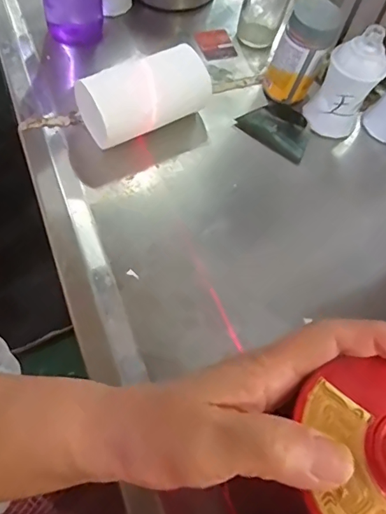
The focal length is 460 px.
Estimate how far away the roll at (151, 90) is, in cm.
48.0
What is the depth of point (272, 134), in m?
0.507
